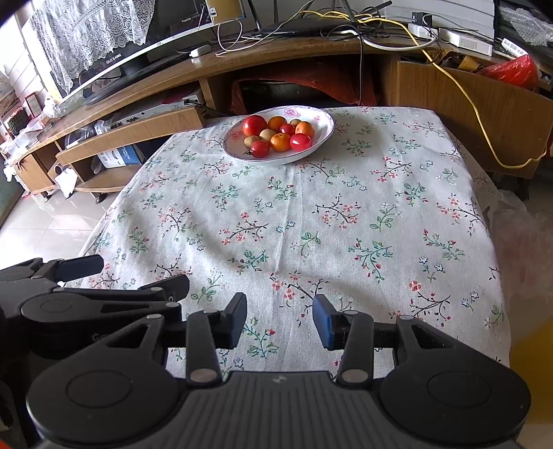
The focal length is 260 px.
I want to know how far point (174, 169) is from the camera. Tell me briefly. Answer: The range from the camera to point (174, 169) is 43.4 cm.
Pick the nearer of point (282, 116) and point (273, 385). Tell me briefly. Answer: Measured from the camera, the closer of point (282, 116) and point (273, 385) is point (273, 385).
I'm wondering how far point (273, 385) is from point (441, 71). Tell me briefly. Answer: Point (441, 71) and point (273, 385) are 54.4 cm apart.
